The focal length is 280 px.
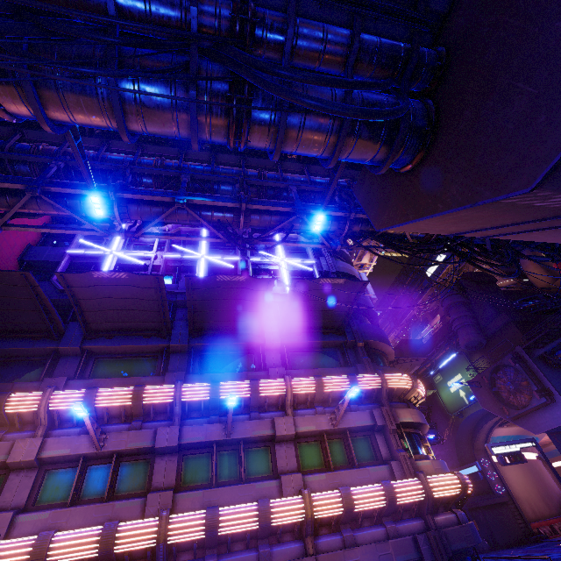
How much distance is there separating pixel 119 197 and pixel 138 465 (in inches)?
428

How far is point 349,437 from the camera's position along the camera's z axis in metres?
13.1

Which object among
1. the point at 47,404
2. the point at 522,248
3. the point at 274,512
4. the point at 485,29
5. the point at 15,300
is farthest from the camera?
the point at 522,248

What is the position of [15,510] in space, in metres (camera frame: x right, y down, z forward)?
(-8.99, 7.80, 9.51)

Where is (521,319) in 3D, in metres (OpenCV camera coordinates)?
(26.69, 4.31, 31.00)

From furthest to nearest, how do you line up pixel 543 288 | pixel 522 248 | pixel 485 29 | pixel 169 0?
pixel 543 288 > pixel 522 248 > pixel 485 29 > pixel 169 0

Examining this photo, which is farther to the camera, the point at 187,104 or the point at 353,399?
the point at 353,399

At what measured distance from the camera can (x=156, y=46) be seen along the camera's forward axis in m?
5.27

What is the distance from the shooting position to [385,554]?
10.4m

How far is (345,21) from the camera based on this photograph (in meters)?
6.80

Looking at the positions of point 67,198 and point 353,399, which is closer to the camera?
point 67,198

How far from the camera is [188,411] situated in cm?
1295

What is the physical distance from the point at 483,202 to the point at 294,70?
4.60 metres

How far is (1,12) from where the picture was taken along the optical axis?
4953mm

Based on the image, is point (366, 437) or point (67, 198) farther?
point (366, 437)

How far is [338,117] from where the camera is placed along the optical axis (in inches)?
264

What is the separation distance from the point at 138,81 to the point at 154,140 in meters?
9.35

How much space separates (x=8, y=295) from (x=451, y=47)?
1766cm

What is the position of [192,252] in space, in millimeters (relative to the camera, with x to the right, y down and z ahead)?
(-5952, -1925, 18953)

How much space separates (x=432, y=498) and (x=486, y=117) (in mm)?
13655

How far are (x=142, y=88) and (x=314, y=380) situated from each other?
42.8 feet

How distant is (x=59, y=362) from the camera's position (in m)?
13.4

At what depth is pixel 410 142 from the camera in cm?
731
